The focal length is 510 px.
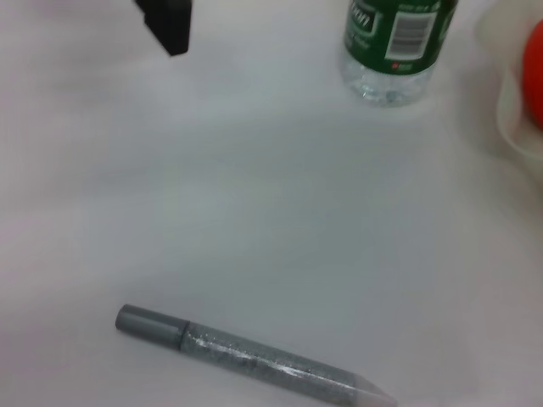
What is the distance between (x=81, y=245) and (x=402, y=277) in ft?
0.552

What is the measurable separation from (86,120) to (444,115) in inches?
8.73

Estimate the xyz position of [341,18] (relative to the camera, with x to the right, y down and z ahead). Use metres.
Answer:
(0.046, -0.134, 0.373)

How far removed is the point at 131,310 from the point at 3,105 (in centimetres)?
16.8

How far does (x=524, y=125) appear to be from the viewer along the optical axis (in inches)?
12.30

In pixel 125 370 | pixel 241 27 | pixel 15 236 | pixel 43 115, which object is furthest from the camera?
pixel 241 27

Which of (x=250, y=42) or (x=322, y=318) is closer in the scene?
(x=322, y=318)

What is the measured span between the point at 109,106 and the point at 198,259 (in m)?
0.123

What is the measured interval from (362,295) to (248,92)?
0.152m

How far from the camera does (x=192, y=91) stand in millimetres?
331

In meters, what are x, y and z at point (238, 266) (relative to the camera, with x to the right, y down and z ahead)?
(-0.020, 0.032, 0.266)

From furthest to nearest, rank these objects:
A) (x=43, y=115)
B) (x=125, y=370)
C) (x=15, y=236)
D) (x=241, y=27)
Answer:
(x=241, y=27)
(x=43, y=115)
(x=15, y=236)
(x=125, y=370)

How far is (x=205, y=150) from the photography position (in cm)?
30.7

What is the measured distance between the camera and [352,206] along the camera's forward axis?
289mm

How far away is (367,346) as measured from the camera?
0.808ft

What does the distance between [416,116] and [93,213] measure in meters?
0.202

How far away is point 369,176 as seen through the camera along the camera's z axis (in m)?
0.300

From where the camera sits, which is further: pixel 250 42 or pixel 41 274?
pixel 250 42

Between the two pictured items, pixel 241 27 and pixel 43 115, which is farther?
pixel 241 27

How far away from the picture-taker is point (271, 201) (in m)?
0.289

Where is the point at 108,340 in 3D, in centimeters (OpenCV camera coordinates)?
(-8.0, 6.4, 24.4)

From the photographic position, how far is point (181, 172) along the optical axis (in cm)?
29.7

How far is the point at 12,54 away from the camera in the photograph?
1.129ft
